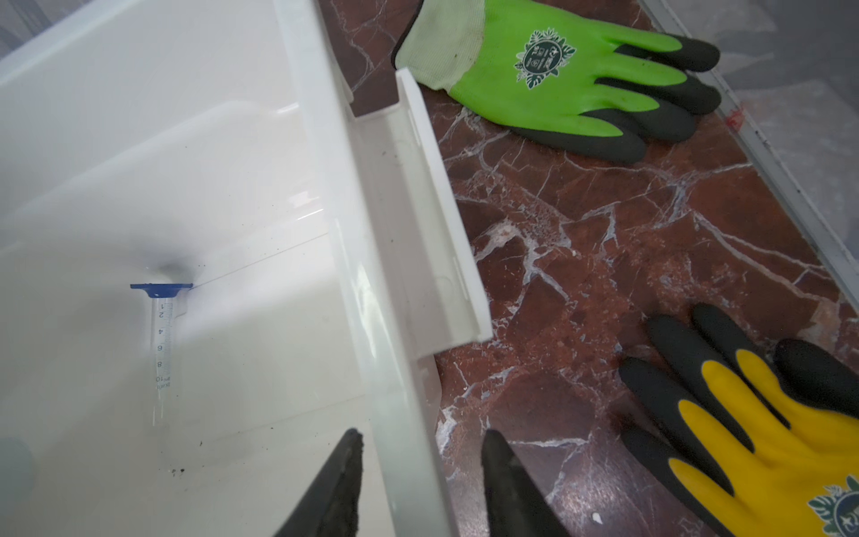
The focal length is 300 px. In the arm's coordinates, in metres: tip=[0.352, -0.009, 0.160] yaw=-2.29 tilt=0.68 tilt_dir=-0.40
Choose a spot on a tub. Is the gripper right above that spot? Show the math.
Tub: at (358, 279)
Going straight down, the gripper lands at: (415, 443)
Error right in the image: about -0.010 m
Error up in the image: about 0.046 m
Image right, in the arm's axes = (cos(yaw), sin(yaw)) = (cos(-2.29), sin(-2.29)) = (-0.659, -0.752)
Image up, in the arm's axes = (-sin(yaw), cos(yaw)) = (0.752, -0.659)
Move = error right * image right + error up * image up = -0.010 * (-0.659, -0.752) + 0.046 * (0.752, -0.659) = (0.041, -0.023) m
Target = tip + move = (0.352, -0.009) + (0.041, -0.023) = (0.393, -0.032) m
Distance to move = sqrt(0.041^2 + (-0.023)^2) = 0.047 m
Lined up (within 0.02 m)? 0.047 >= 0.02, so no
